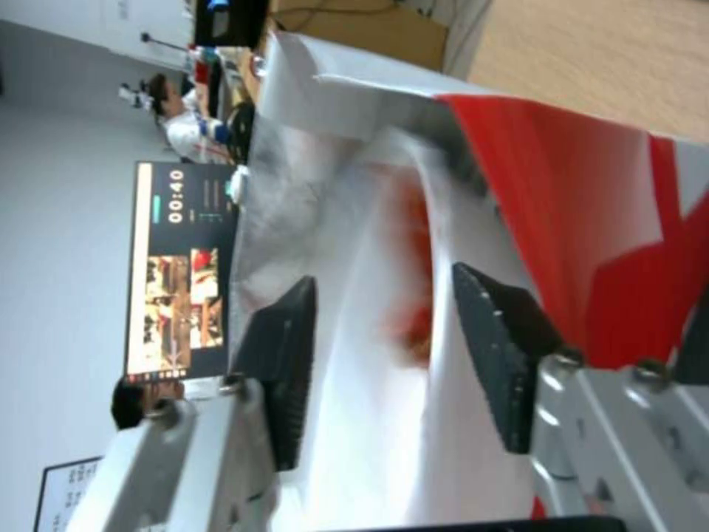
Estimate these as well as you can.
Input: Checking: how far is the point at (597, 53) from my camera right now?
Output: 0.340m
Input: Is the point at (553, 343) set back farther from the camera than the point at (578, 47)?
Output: no
